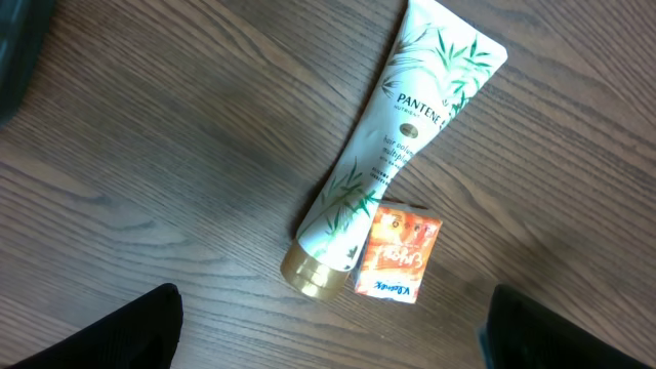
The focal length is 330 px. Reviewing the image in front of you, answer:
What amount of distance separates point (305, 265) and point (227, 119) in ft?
0.386

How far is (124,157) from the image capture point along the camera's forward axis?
240 millimetres

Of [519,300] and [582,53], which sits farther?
[582,53]

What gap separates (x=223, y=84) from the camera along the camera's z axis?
0.231 meters

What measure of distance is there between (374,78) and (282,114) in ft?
0.234

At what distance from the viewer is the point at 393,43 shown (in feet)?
0.766

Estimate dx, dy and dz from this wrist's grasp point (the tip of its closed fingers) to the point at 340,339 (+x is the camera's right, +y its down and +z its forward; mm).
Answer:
(12, 110, 214)

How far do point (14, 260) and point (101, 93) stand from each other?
0.502 feet

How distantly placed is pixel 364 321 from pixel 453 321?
0.284 feet

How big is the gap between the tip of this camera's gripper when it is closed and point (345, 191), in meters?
0.134

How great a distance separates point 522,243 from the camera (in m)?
0.295

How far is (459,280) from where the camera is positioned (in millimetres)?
301

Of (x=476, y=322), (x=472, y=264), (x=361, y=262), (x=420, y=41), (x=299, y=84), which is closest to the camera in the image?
(x=420, y=41)

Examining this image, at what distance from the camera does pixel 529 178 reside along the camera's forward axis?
27.6 centimetres

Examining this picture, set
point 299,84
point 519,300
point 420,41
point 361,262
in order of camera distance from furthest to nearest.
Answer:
point 361,262, point 299,84, point 420,41, point 519,300

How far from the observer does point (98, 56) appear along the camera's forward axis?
21.8 centimetres

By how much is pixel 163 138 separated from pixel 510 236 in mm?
295

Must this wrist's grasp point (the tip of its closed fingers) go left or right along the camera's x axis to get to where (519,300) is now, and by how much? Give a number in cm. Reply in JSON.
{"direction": "right", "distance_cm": 4.8}

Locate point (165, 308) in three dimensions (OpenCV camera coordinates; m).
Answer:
(-0.043, 0.032, 0.086)

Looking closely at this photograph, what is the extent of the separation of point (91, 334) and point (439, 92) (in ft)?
0.667

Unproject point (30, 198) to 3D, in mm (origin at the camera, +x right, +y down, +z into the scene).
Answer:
(-220, 10, 242)

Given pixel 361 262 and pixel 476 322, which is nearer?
pixel 361 262

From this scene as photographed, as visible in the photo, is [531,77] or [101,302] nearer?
[531,77]

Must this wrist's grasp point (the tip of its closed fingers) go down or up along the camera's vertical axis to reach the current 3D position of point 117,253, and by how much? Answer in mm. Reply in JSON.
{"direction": "down", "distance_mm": 21}

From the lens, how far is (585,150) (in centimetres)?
27.3

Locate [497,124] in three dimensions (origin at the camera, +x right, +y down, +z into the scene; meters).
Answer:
(0.132, -0.047, 0.259)

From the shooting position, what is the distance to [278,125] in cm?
24.3
